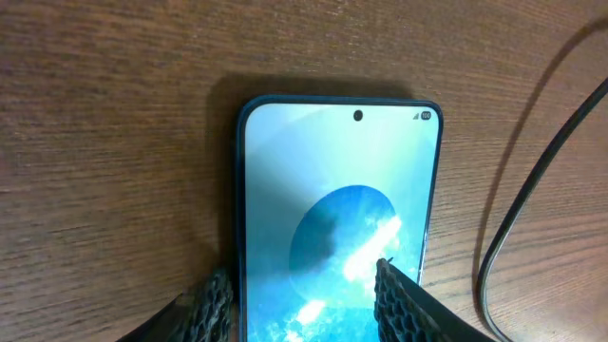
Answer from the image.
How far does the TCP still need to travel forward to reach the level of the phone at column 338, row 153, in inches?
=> Something like 0.7 in.
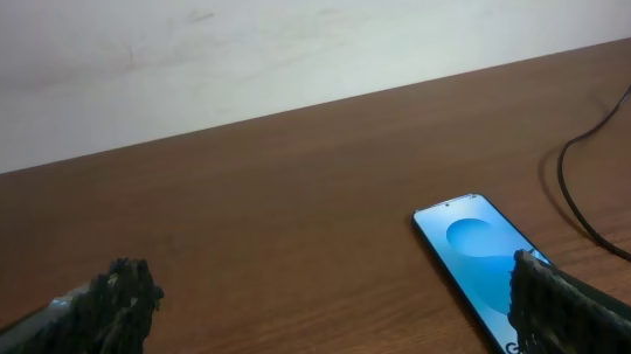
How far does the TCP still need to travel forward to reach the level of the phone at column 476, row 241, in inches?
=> Something like 7.1 in.
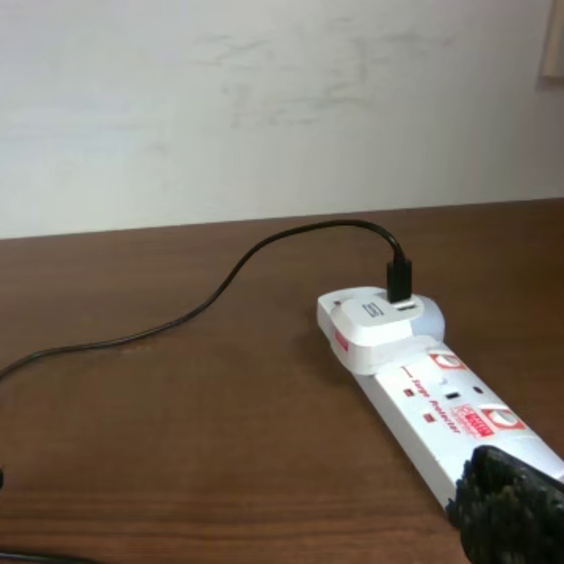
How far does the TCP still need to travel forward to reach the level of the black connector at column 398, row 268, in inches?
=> Something like 9.0 in.
